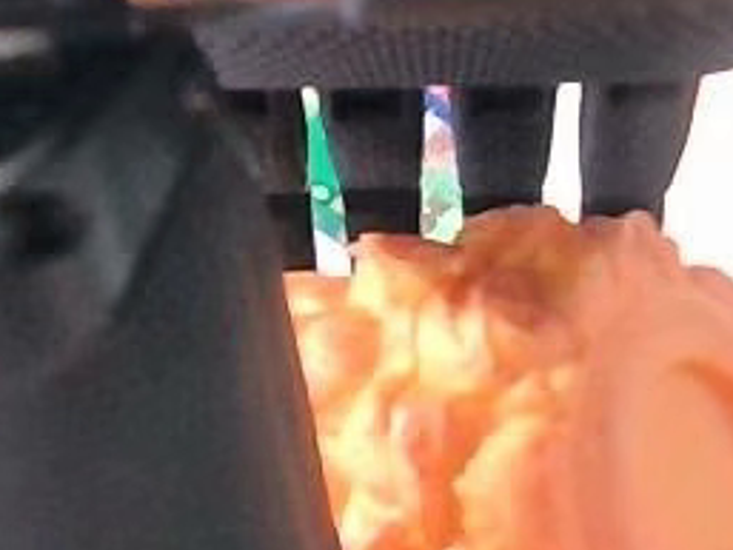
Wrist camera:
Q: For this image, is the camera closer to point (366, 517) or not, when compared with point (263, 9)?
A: No.
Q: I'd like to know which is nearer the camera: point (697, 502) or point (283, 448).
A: Point (283, 448).
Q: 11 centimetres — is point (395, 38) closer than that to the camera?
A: Yes.
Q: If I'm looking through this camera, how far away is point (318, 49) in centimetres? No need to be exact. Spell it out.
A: Seven centimetres.
